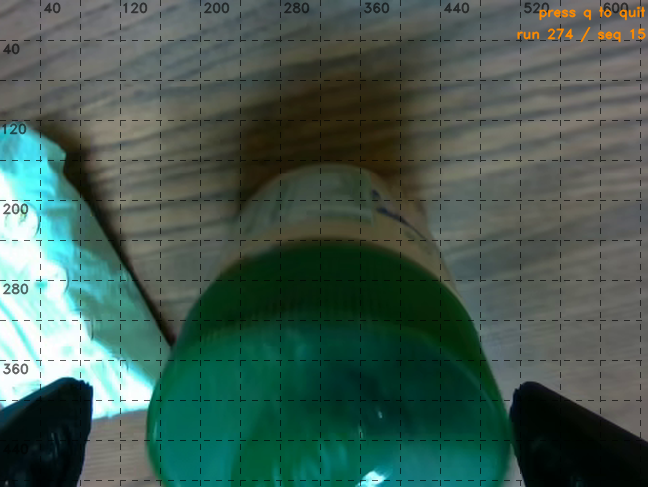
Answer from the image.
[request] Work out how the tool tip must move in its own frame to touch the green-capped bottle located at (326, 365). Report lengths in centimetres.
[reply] 0.4 cm to the right; 2.5 cm up; 1.7 cm back
